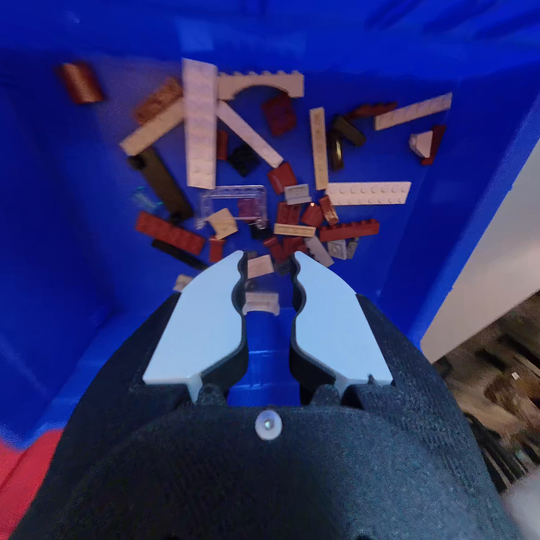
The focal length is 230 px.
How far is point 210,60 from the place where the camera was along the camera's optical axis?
4.67 inches

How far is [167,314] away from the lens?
0.274 feet

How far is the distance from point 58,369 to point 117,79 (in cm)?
18.7

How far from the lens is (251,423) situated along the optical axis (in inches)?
1.97

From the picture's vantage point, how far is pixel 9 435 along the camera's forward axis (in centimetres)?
12.7

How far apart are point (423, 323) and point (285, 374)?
122 mm

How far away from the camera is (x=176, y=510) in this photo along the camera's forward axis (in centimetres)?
3.9

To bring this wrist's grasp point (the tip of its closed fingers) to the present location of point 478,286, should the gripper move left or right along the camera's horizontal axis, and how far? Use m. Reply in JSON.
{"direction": "right", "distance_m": 0.223}

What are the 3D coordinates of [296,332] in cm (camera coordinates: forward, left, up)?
(7.7, -0.9, -2.1)

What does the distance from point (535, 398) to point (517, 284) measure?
204.2cm

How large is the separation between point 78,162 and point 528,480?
620mm

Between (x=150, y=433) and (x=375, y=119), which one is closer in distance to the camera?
(x=150, y=433)

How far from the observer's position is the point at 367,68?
123 millimetres

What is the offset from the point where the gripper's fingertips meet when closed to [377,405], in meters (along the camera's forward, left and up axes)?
(-0.087, -0.028, -0.043)

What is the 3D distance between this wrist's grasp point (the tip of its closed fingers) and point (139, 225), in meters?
0.100

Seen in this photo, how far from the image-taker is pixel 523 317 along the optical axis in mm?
1506

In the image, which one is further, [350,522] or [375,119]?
[375,119]

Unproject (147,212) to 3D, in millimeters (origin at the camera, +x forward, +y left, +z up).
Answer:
(163, 88, 41)

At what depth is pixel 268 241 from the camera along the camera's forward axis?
0.180 m

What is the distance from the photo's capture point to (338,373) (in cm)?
6.4

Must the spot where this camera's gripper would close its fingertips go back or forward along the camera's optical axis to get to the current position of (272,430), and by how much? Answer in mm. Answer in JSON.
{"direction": "back", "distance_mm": 92}

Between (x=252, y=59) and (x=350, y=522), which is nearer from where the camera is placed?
(x=350, y=522)

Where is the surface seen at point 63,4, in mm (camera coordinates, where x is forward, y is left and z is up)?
(79, 72, 92)

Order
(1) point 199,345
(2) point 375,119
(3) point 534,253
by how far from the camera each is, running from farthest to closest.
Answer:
(3) point 534,253
(2) point 375,119
(1) point 199,345

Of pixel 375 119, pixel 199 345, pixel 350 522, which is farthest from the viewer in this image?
pixel 375 119

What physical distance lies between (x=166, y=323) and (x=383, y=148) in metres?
0.173

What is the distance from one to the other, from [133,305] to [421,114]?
0.874 feet
